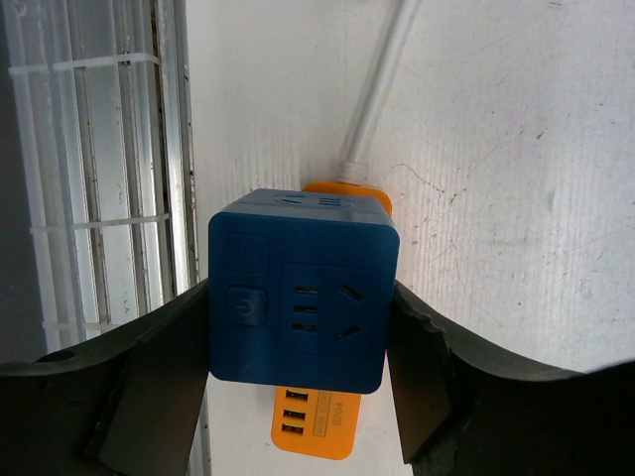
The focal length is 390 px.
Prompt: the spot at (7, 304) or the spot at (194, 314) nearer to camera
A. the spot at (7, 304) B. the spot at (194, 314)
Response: B

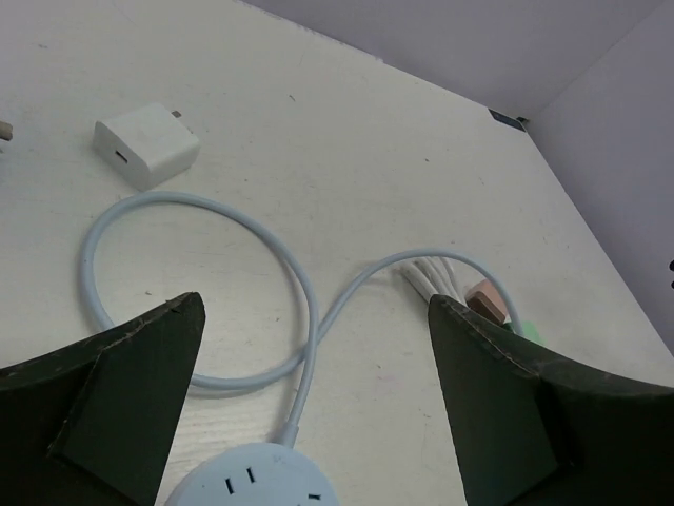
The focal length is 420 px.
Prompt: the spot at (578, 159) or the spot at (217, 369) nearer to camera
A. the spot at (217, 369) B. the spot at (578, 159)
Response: A

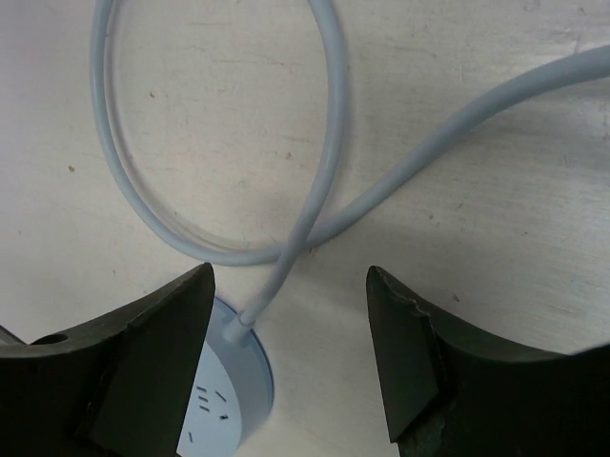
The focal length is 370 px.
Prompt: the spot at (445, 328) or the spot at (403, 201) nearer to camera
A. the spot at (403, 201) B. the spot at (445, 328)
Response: B

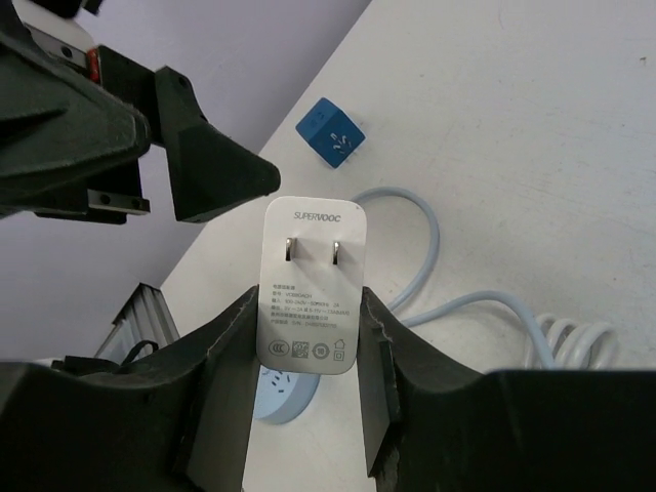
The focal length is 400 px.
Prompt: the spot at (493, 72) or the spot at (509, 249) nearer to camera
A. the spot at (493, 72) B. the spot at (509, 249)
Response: B

